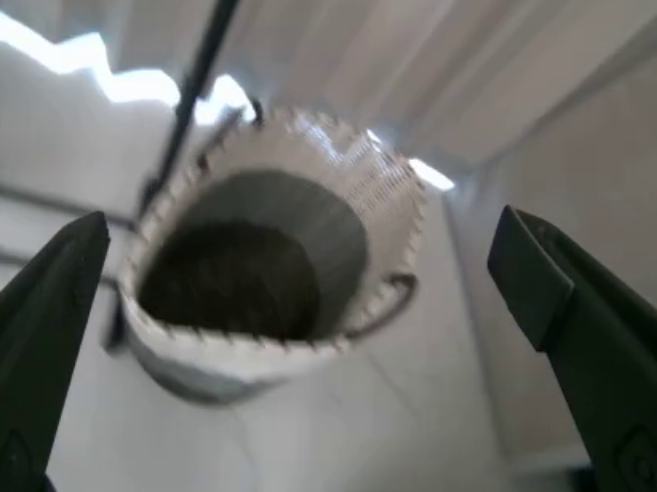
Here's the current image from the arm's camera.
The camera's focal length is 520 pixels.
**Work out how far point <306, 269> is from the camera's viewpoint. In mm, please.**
1053 mm

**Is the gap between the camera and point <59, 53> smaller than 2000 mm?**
yes

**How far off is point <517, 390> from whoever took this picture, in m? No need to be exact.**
1.25 m

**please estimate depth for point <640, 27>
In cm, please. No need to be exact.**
116 cm

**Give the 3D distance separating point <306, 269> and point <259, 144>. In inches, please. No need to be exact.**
13 in

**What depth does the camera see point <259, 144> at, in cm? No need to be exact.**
80 cm

